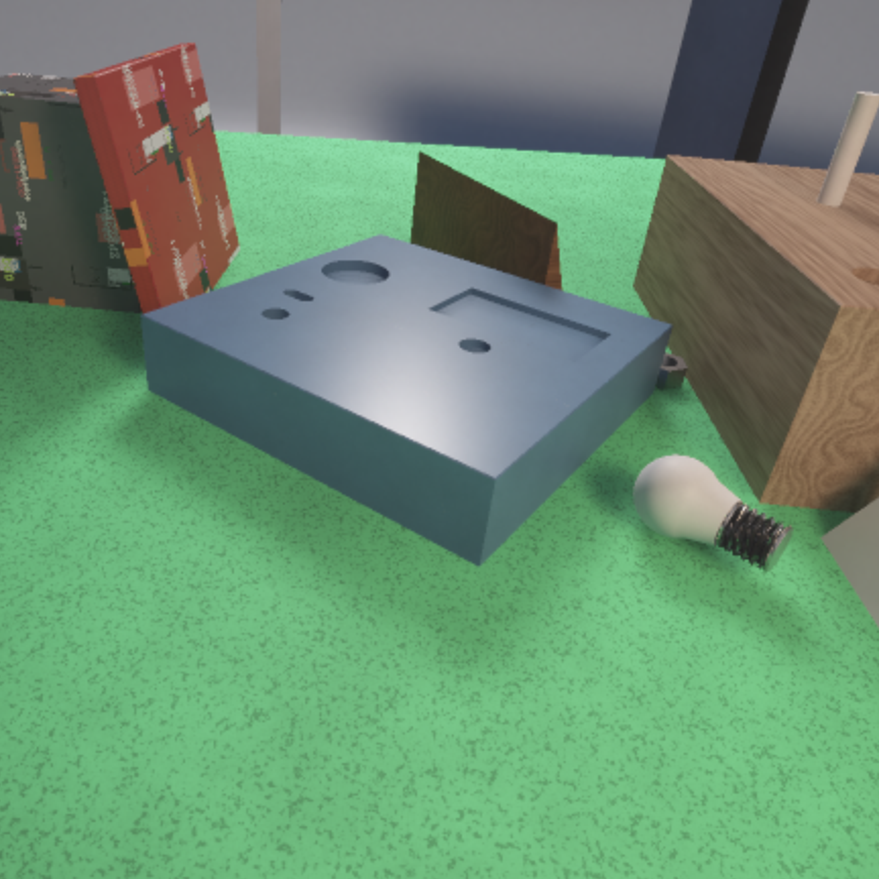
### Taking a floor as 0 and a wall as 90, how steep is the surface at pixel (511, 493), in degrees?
90 deg

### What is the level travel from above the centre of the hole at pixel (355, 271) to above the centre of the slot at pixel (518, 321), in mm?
83 millimetres

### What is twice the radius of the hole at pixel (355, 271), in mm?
32 millimetres

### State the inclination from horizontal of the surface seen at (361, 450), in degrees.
90 deg

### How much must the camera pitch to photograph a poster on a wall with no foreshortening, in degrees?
32 deg

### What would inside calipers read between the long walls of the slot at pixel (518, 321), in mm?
36 millimetres

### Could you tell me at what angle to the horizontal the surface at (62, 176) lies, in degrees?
90 deg

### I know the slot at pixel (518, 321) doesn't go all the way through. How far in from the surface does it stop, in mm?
3 millimetres

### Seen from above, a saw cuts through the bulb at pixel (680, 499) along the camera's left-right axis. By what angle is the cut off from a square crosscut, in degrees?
52 deg

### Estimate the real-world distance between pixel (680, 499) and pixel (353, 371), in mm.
118 millimetres

